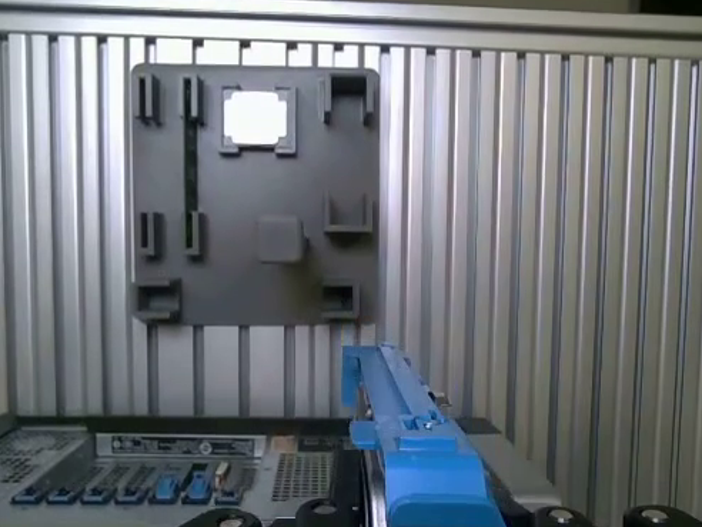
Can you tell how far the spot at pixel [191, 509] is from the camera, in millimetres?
Approximately 328 millimetres.
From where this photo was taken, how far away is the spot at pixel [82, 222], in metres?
0.474 metres from the camera.
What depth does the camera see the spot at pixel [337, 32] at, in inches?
The camera is 19.6 inches from the spot at pixel [337, 32].
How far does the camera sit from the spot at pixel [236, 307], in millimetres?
Depth: 479 millimetres.
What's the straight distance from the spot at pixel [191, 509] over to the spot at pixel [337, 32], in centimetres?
Roughly 39.3 centimetres.
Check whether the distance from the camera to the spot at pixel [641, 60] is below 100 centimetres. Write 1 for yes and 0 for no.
1
